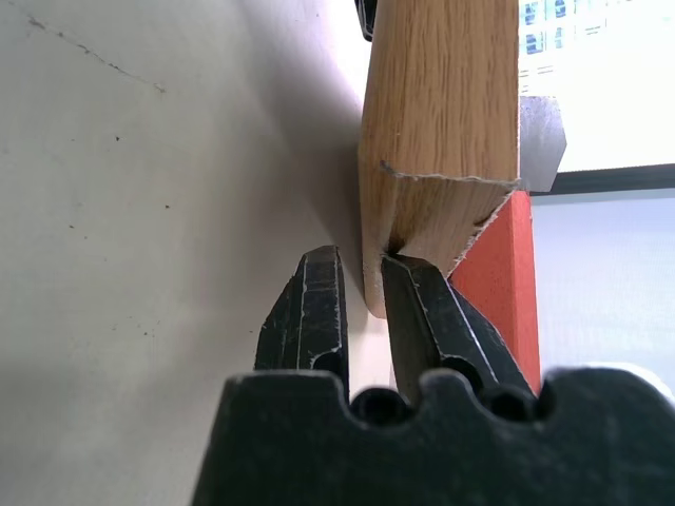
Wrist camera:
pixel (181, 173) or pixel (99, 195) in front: Pixel (99, 195).
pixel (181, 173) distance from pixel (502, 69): 8 cm.
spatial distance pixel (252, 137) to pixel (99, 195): 7 cm.
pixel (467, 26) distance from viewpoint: 10 cm.
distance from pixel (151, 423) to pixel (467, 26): 12 cm.
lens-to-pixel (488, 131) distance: 9 cm.
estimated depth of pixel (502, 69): 9 cm.
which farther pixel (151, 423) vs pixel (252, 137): Pixel (252, 137).
